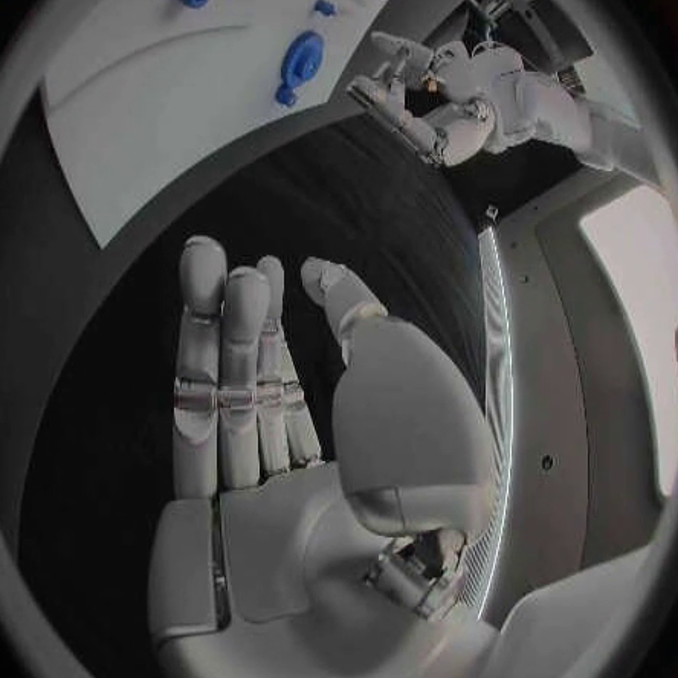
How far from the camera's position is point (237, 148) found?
0.197 m

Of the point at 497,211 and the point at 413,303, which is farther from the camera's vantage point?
the point at 497,211

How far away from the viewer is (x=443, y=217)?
172.2cm

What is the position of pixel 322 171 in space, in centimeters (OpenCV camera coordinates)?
(-6.9, -66.2, 88.7)

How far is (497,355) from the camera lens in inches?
65.65

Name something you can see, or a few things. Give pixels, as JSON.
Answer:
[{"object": "gear", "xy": [303, 55]}]

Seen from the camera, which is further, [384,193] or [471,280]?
[471,280]

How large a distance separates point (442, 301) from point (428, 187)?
3.399ft

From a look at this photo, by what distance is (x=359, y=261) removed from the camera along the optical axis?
2.960 feet

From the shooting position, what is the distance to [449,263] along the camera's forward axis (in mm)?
1538

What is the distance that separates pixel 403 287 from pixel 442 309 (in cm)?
41.5

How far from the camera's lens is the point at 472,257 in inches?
81.57

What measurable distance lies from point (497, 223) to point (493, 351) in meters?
1.603

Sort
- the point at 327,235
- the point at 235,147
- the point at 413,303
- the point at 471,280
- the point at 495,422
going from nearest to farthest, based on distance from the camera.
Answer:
the point at 235,147
the point at 327,235
the point at 413,303
the point at 495,422
the point at 471,280

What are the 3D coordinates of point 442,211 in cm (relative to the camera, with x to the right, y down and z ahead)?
(101.3, -99.1, 173.0)

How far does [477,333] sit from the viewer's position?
1.653 meters

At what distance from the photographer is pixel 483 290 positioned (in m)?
2.083

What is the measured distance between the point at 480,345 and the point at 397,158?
1.493m
